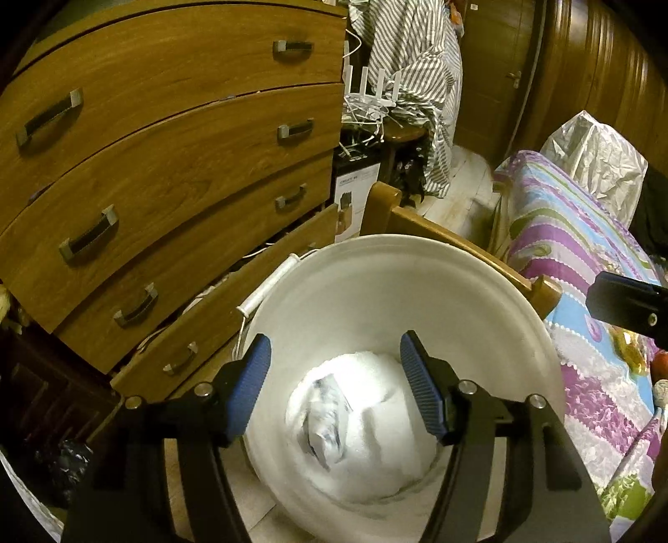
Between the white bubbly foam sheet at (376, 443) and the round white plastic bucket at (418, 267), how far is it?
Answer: ~20.2cm
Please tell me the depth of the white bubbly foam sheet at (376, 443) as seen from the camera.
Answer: ~24.7cm
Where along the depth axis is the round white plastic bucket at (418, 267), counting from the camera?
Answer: ~23.4cm
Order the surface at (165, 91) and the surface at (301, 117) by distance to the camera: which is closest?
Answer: The surface at (165, 91)
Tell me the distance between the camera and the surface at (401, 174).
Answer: ~95.5cm
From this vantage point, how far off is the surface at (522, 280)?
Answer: ~21.8cm
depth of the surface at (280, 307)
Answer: ~18.4cm
